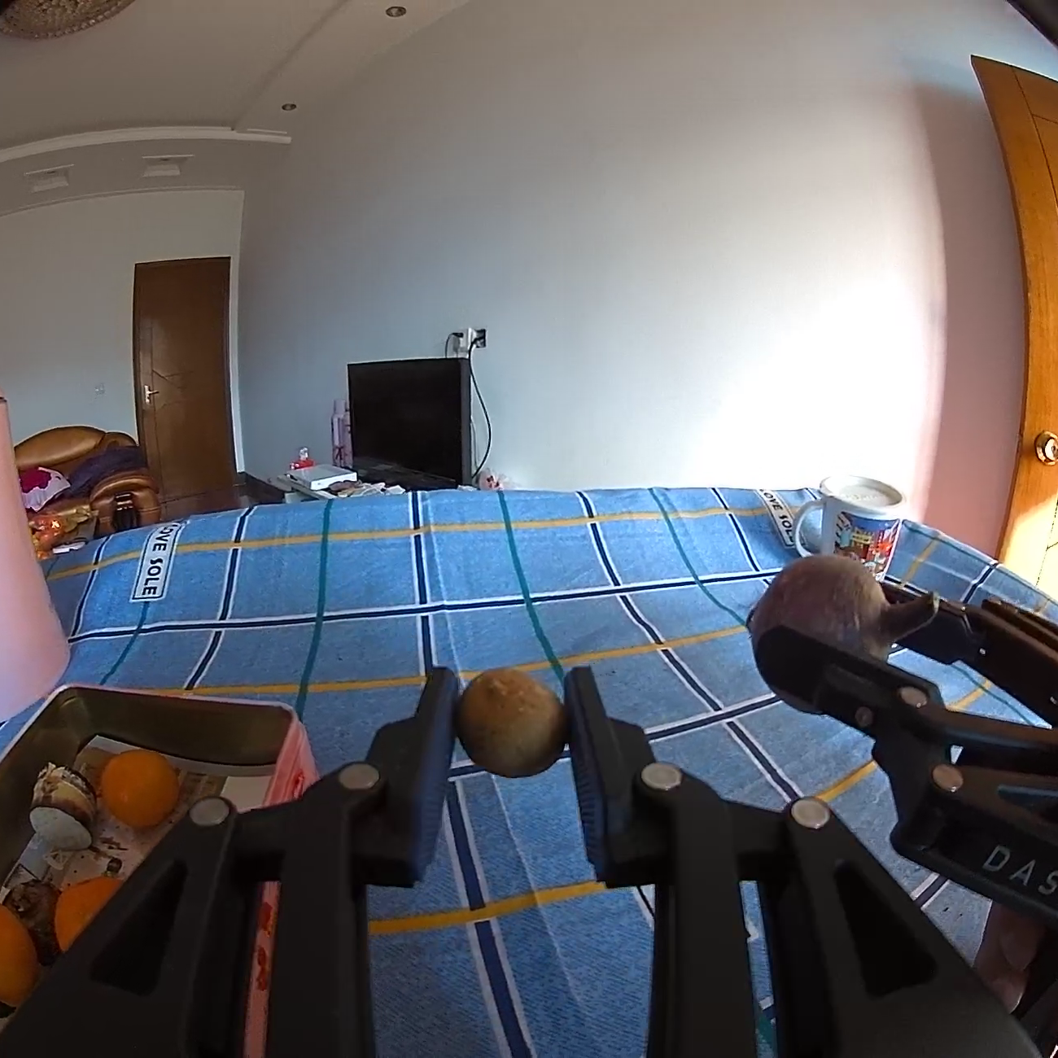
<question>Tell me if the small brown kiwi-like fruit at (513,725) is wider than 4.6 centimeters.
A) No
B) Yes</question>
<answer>A</answer>
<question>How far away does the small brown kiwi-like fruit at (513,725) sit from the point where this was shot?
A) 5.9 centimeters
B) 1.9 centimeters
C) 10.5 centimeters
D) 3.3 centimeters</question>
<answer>C</answer>
